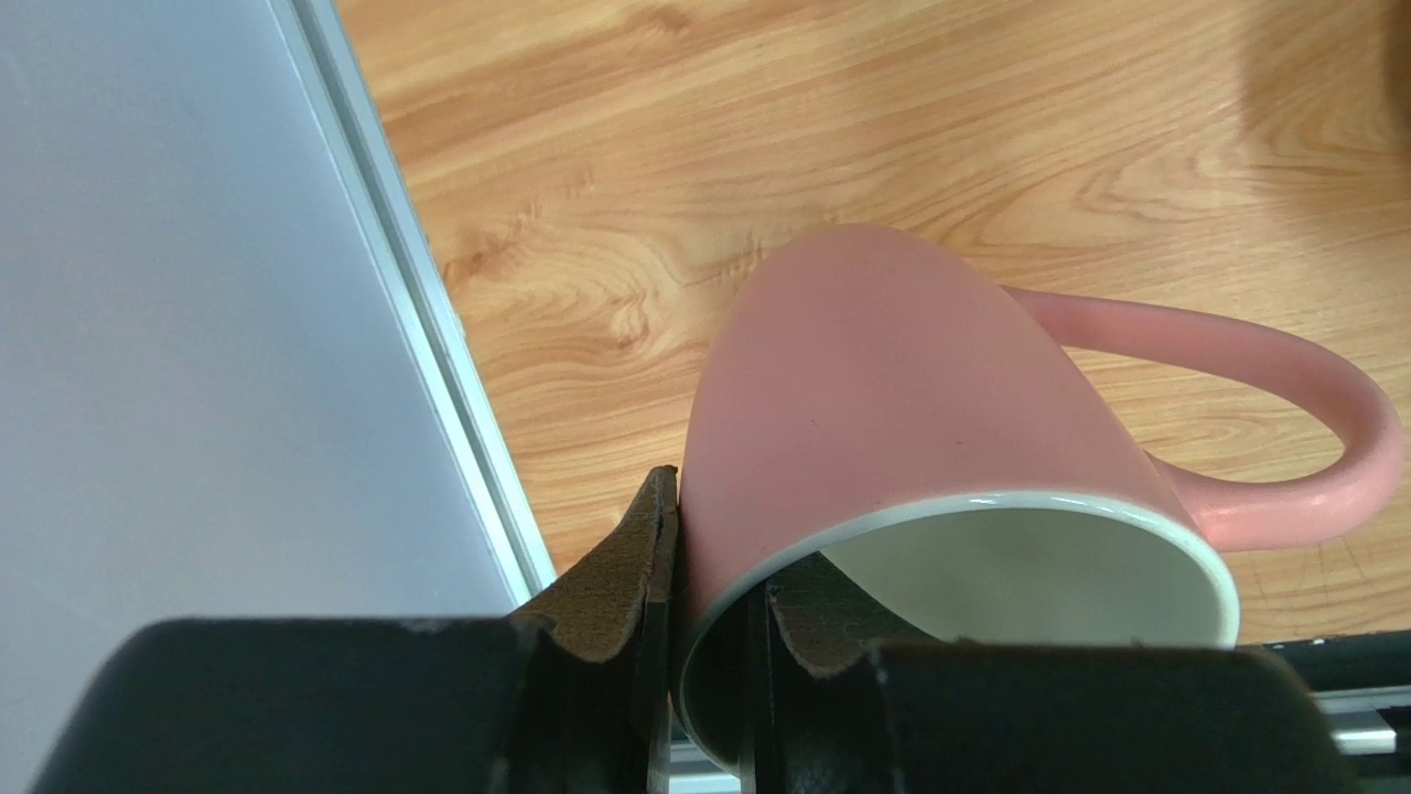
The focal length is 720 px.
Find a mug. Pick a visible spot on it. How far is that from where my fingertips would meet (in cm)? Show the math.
Where the fingertips would meet: pixel (711, 495), depth ≈ 14.9 cm
Mug: pixel (913, 448), depth ≈ 8.6 cm
Forward = object depth - fingertip depth = 8.6 - 14.9 = -6.3 cm
Right of the fingertips ≈ 2.5 cm
Down from the fingertips ≈ -1.4 cm
Straight-line distance = √(forward² + right² + down²) = √((-6.3)² + 2.5² + (-1.4)²) = 6.9 cm
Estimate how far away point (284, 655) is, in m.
0.033
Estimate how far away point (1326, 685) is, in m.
0.259
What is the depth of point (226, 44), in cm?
27.7
